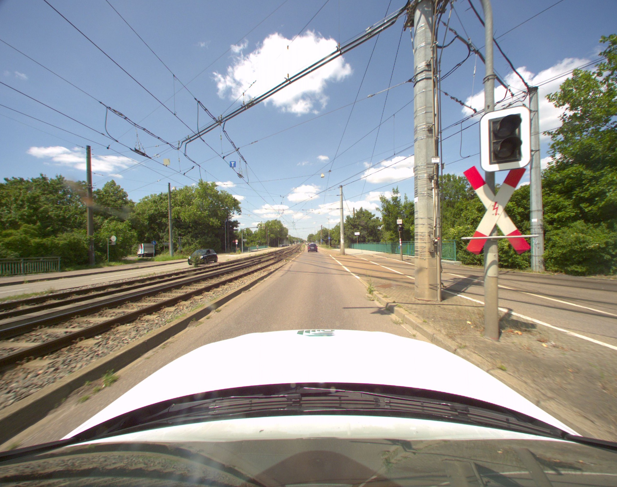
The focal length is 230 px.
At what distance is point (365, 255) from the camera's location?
25692 mm

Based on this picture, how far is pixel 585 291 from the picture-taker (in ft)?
21.9

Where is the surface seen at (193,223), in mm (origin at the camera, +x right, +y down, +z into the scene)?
(-30425, -4769, 58687)

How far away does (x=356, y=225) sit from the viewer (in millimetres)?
56203

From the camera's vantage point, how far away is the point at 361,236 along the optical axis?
56.3 meters

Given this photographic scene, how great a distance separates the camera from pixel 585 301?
18.8 feet

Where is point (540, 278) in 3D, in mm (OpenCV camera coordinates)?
(8818, 1393, 8927)

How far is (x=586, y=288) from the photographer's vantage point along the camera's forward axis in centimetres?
718

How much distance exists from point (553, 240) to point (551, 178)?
3164mm

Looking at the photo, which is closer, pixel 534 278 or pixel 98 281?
pixel 534 278

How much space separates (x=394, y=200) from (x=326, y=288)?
1957cm

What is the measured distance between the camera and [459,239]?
14.6 meters

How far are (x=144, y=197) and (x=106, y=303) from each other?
72.1 m

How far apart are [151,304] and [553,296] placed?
10918 mm

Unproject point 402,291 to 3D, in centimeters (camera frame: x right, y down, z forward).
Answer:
(264, 144, 679)

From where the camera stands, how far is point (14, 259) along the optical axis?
1618 cm

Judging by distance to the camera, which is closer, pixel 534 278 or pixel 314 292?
pixel 314 292

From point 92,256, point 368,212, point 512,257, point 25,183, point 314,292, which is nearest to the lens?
point 314,292

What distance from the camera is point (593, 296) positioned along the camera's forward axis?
20.3ft

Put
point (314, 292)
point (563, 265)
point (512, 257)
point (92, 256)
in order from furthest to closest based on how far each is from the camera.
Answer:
point (92, 256) → point (512, 257) → point (563, 265) → point (314, 292)

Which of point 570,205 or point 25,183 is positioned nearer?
point 570,205

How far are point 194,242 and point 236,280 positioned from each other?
168 ft

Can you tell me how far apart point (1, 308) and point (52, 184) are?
2938 centimetres
